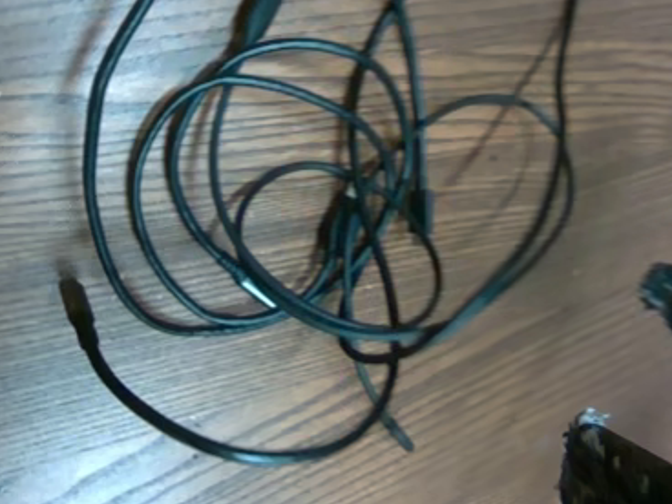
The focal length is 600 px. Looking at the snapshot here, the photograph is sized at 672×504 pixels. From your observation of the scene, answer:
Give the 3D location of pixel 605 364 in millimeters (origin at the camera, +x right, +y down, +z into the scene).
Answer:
(187, 79, 434)

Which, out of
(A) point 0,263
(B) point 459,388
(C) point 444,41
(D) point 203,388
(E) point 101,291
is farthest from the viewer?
(B) point 459,388

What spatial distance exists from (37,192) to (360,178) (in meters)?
0.147

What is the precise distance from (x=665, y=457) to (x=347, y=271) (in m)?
0.363

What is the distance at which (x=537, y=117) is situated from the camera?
0.350 m

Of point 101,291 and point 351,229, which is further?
point 351,229

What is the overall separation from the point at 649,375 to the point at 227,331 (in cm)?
34.2

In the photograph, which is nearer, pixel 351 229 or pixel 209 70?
pixel 209 70

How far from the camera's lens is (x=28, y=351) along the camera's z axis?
0.239 metres

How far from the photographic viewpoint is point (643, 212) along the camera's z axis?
1.368 feet

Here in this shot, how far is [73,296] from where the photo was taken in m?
0.243

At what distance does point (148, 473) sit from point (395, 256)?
0.542 ft

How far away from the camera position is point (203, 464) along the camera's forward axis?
11.56 inches

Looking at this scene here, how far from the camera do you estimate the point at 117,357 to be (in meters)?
0.259

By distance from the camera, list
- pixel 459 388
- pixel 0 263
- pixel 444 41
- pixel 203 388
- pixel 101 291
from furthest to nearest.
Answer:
pixel 459 388 → pixel 444 41 → pixel 203 388 → pixel 101 291 → pixel 0 263

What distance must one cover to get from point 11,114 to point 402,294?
211 millimetres

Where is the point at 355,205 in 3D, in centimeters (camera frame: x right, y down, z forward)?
(0.9, -2.3, 29.3)

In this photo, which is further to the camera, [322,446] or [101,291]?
[322,446]

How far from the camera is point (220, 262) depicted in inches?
10.63

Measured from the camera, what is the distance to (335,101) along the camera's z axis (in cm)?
28.4

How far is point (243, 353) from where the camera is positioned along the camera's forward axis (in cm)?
29.1

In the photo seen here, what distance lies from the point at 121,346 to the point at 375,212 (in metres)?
0.140

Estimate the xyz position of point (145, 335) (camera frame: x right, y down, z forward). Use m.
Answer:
(-0.087, 0.038, 0.263)
